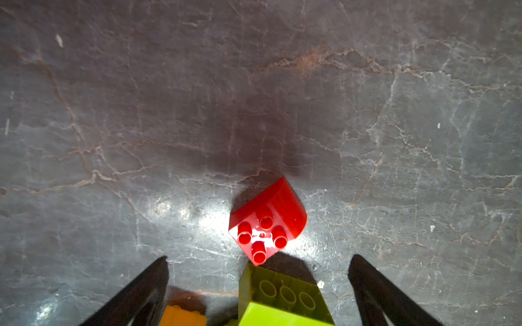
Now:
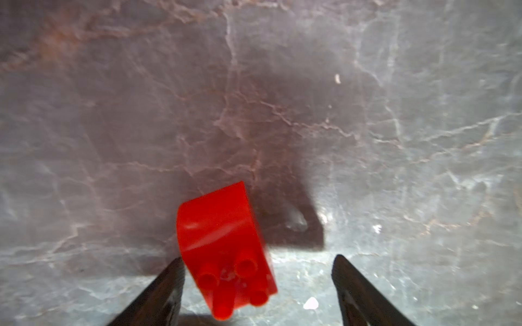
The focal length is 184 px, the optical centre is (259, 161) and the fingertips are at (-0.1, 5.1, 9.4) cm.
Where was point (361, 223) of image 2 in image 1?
[424, 221]
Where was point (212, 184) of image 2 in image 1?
[350, 167]
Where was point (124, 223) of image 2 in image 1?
[288, 176]
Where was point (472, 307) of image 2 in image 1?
[474, 311]
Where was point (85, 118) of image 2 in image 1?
[300, 104]
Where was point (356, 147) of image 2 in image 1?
[436, 169]
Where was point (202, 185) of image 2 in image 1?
[344, 165]
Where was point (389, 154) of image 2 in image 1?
[452, 179]
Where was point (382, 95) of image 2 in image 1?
[459, 142]
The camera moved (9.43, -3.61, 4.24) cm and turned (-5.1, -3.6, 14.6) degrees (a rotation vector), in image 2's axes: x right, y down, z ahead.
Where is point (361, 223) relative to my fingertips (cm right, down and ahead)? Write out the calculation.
Same point in image 1: (424, 221)
Lens distortion: small
With the camera's turn undone = (424, 221) rotated by (5.1, 3.6, -14.6) degrees = (452, 160)
Shift in x = 452 - 361 = 91 px
Pixels from centre = 452 - 259 = 193 px
Depth = (focal length · move right - pixels from centre · move ahead) / shift = (184 · 9.43 - 193 · 4.24) / 91 = (1735.12 - 818.32) / 91 = 916.8 / 91 = 10.1 cm
Right of the camera ≈ 5.6 cm
Down from the camera ≈ 3.2 cm
From the fingertips = (right, down, depth) - fingertips = (5.6, 3.2, 10.1) - (-0.1, 5.1, 9.4) = (5.7, -1.9, 0.7) cm
Would closing now pinch that exact spot? no
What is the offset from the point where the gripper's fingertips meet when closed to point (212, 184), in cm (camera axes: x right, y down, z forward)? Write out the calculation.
Same point in image 1: (350, 167)
Lens distortion: small
With the camera's turn undone = (350, 167) rotated by (5.1, 3.6, -14.6) degrees = (362, 125)
Shift in x = 362 - 212 = 150 px
Pixels from centre = 362 - 259 = 103 px
Depth = (focal length · move right - pixels from centre · move ahead) / shift = (184 · 9.43 - 103 · 4.24) / 150 = (1735.12 - 436.72) / 150 = 1298.4 / 150 = 8.7 cm
Right of the camera = (x - centre x) · depth / focal length = (212 - 259) · 8.7 / 184 = -2.2 cm
Down from the camera = (y - centre y) · depth / focal length = (184 - 161) · 8.7 / 184 = 1.1 cm
From the fingertips = (right, down, depth) - fingertips = (-2.2, 1.1, 8.7) - (-0.1, 5.1, 9.4) = (-2.1, -4.0, -0.7) cm
Would closing now pinch that exact spot? no
